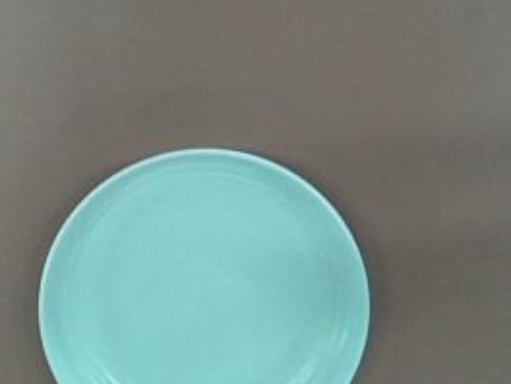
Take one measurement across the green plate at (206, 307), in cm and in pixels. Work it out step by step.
Actual size ~ 20.0 cm
Edges: (39, 308), (368, 308)
Size in pixels = 368 - 39 = 329 px
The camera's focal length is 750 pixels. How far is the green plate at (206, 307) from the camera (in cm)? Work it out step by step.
Distance from the camera = focal length * actual size / size in pixels = 750 * 20.0 / 329 = 45.6 cm
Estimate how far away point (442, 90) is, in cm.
46.1
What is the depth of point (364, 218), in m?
0.47
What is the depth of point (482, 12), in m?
0.46
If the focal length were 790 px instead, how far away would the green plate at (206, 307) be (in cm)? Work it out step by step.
Distance from the camera = focal length * actual size / size in pixels = 790 * 20.0 / 329 = 48.0 cm
